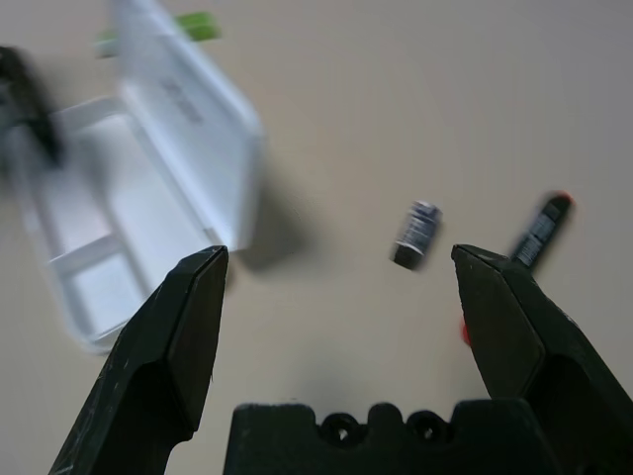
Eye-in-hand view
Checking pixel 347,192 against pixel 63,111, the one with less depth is pixel 347,192.
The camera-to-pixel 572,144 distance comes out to 0.296 meters.
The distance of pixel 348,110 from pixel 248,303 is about 0.184 meters.
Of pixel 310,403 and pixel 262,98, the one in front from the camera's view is pixel 310,403.
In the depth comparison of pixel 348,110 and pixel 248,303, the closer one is pixel 248,303.
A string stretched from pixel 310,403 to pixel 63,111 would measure 0.298 meters.
